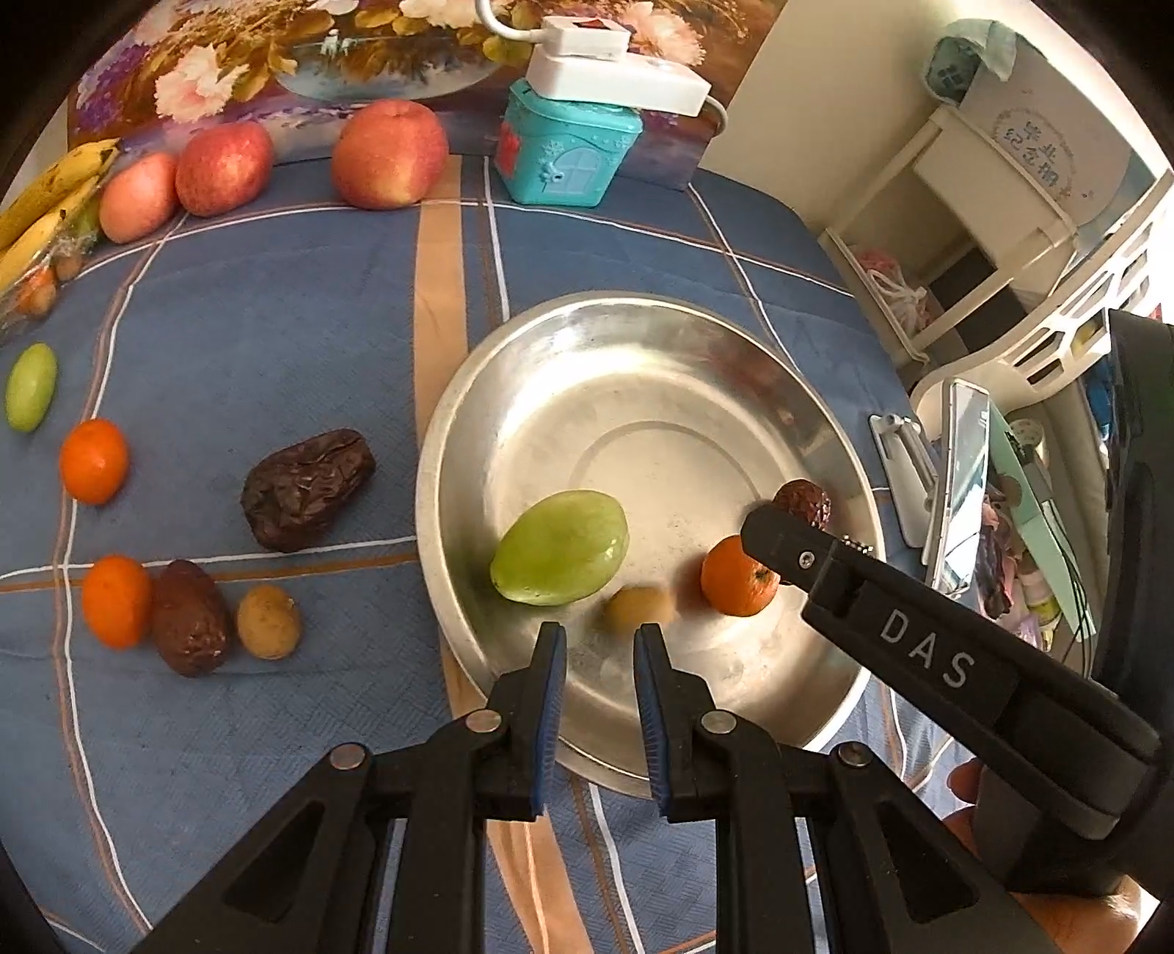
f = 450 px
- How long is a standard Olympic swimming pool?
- 50 metres
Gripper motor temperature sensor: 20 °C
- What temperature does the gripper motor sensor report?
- 20 °C
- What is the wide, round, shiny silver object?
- It is a metal basin.
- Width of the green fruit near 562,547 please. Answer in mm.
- It's about 47 millimeters across.
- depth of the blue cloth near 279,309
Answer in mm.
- I'd say 166 millimeters.
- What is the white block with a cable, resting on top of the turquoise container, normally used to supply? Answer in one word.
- Electricity
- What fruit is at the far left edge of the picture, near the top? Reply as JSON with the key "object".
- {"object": "bananas"}
